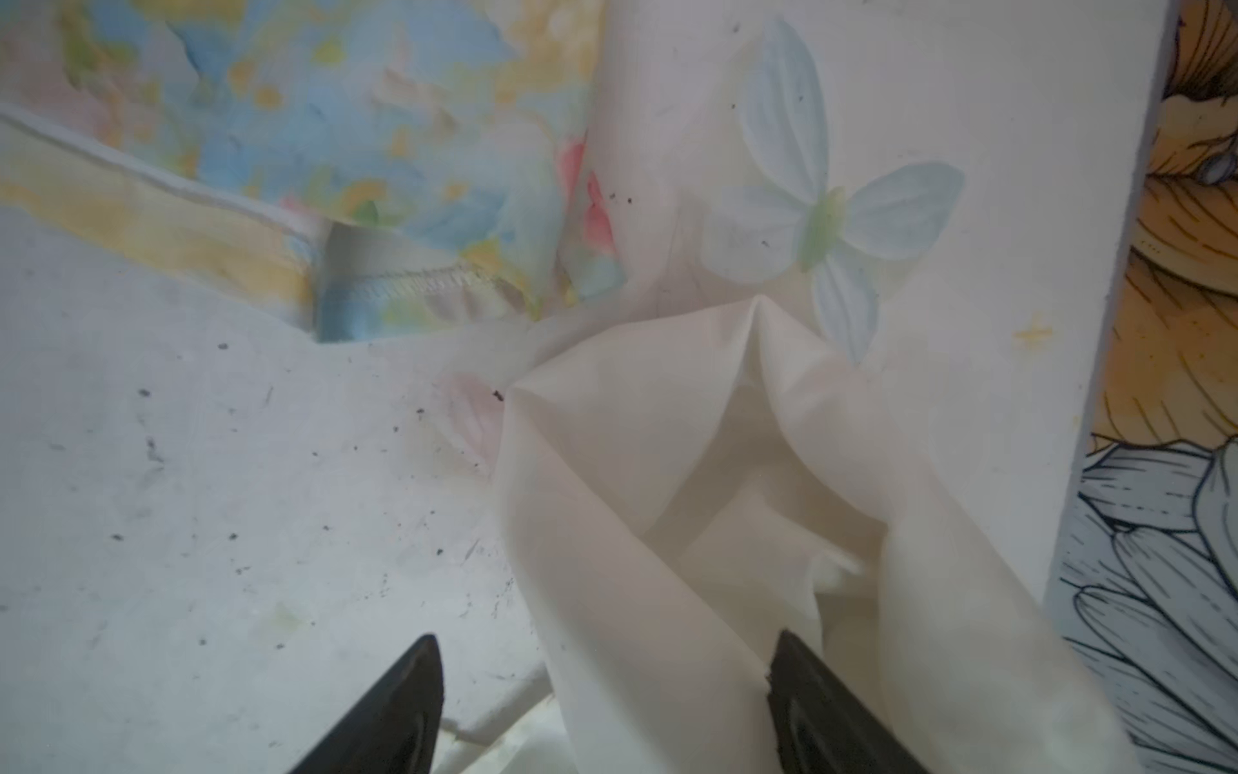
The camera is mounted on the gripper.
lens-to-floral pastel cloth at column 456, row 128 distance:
3.9 inches
